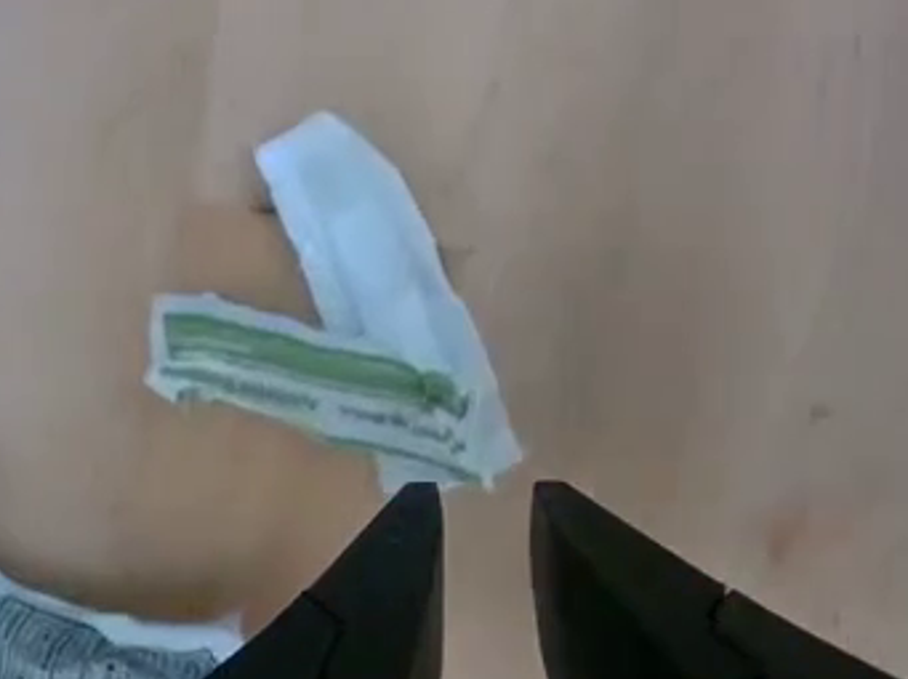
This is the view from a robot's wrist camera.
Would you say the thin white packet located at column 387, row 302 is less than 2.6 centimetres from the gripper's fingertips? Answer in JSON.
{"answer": false}
